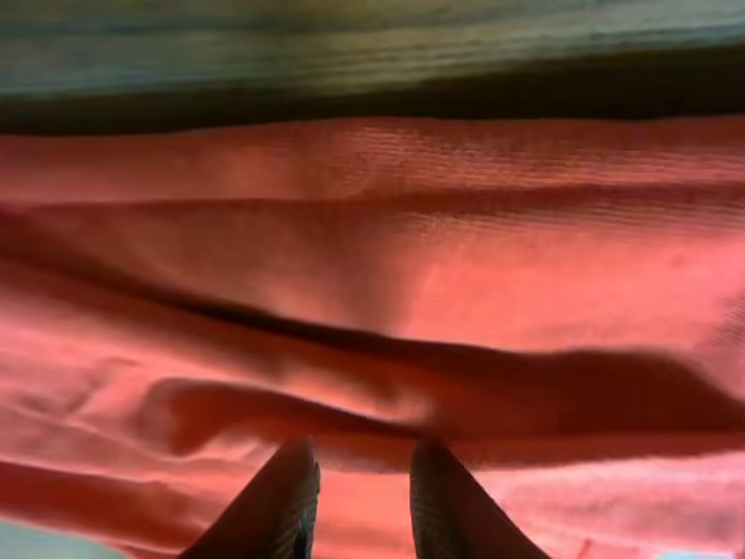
| sideways offset of the salmon-pink garment at (550, 292) from fingertips (inches; positive means right) | +1.4 |
| forward distance from the fingertips along the gripper's axis to the salmon-pink garment at (550, 292) (inches) | 0.4 |
| wrist frame vert delta from the gripper axis to the salmon-pink garment at (550, 292) (inches; count up as positive) | +1.2 |
